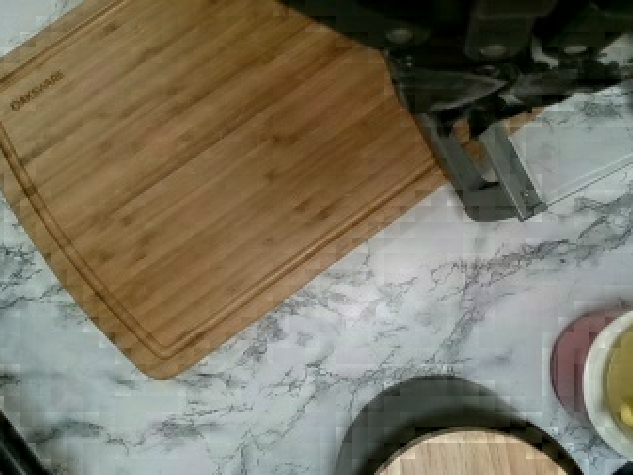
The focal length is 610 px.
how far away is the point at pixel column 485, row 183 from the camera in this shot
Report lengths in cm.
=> That's 47.2 centimetres.
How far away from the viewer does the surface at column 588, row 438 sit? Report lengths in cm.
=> Somewhere near 49.2 centimetres.
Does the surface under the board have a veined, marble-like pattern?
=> Yes, it does.
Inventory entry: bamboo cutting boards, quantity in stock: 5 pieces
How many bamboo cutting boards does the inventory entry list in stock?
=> The inventory entry lists 5 pieces in stock.
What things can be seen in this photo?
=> There is a wooden cutting board, a marble-patterned surface, part of a dark gripper, a round light-wood item with a dark surround, and a white-rimmed round container with something yellow inside.
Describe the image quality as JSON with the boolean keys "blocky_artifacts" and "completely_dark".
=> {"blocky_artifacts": true, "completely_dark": false}
